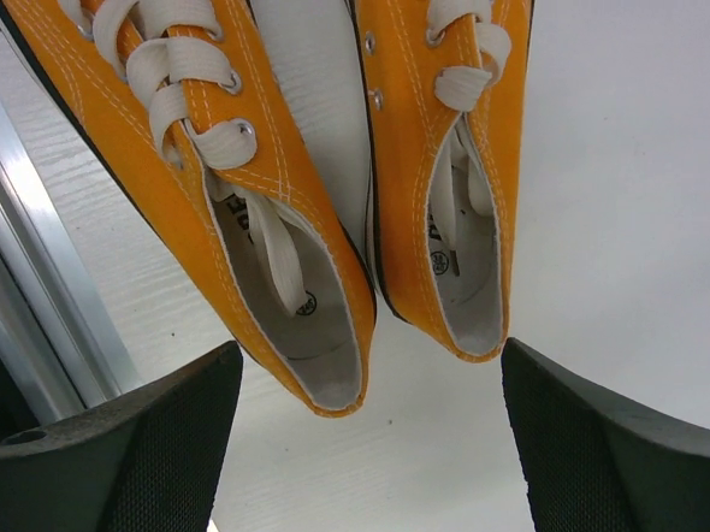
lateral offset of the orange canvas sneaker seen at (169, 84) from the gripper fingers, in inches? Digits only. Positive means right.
-2.4

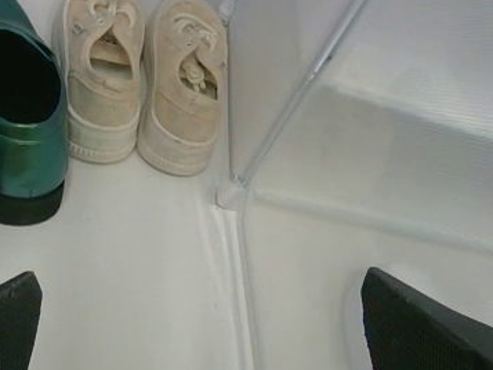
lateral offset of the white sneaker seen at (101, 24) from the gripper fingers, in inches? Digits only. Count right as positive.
-3.7

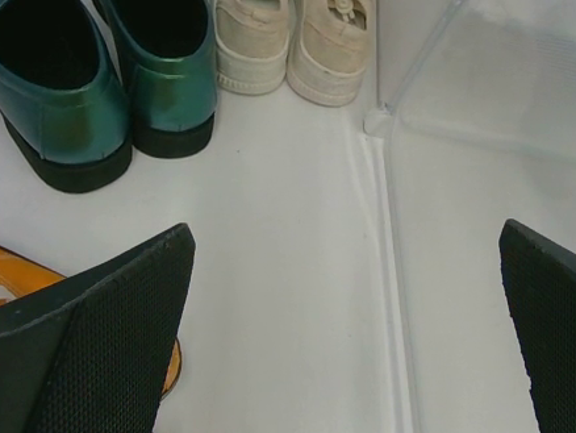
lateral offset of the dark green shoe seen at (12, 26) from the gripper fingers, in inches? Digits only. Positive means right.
-9.9

